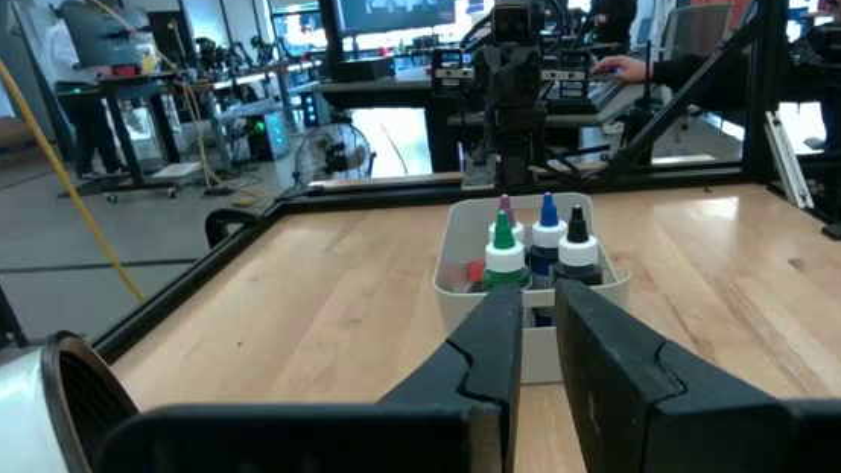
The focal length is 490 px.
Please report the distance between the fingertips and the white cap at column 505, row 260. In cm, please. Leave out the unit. 23.4
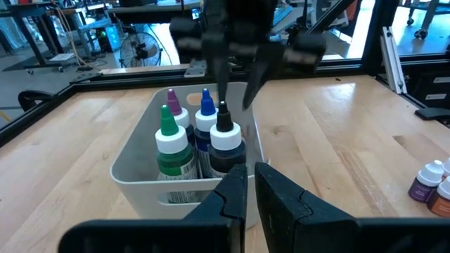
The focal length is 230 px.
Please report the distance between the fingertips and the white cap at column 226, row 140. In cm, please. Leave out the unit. 8.3
